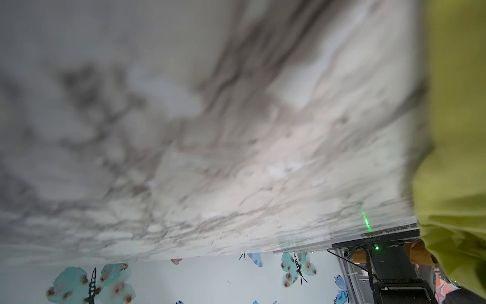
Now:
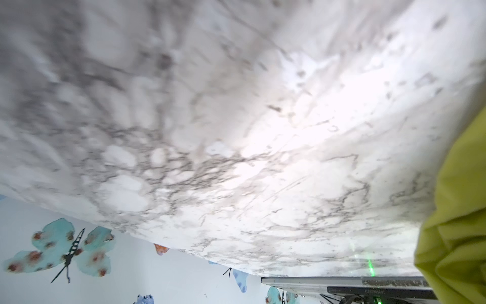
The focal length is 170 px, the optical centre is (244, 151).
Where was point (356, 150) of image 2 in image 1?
moved
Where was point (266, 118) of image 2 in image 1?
moved
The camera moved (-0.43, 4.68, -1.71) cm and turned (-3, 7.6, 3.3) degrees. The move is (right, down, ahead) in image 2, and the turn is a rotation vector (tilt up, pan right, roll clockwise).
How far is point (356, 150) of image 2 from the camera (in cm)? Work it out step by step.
Same point in image 1: it moved, so can't triangulate
Estimated depth ≈ 6.7 cm
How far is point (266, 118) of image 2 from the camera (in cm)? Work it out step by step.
Same point in image 1: it moved, so can't triangulate
Estimated depth ≈ 6.2 cm
